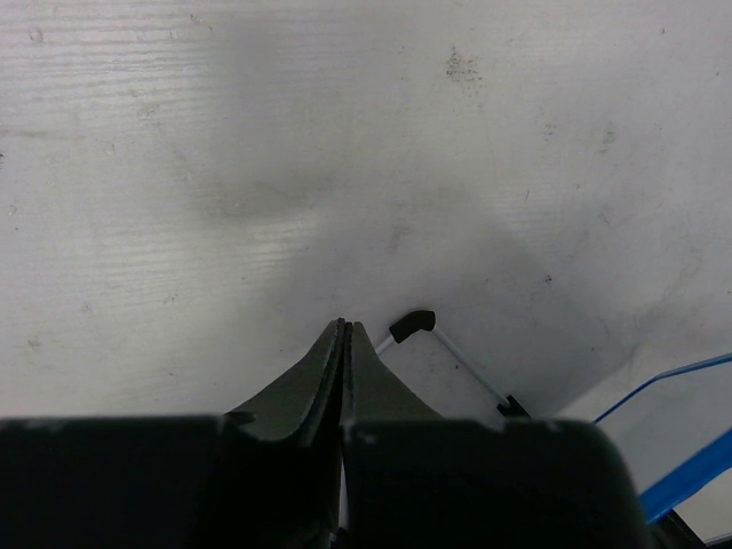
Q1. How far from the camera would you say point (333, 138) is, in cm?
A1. approximately 20.0 cm

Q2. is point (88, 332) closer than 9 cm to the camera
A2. no

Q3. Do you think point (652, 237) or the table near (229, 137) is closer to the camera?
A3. the table near (229, 137)

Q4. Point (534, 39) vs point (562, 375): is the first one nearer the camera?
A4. yes

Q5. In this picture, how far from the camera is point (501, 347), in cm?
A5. approximately 27.5 cm

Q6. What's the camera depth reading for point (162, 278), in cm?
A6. approximately 20.7 cm

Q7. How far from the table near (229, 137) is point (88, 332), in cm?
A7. approximately 11.3 cm

